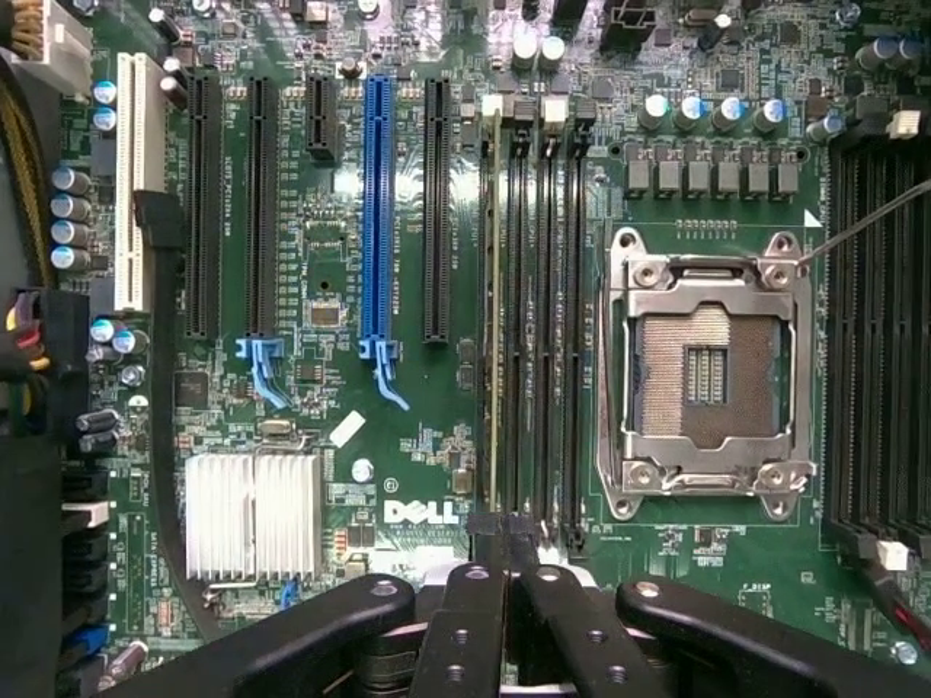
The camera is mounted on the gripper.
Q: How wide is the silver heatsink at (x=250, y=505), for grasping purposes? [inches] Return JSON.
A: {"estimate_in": 1.8}
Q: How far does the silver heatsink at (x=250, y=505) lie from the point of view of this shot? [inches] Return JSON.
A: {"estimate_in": 7.7}
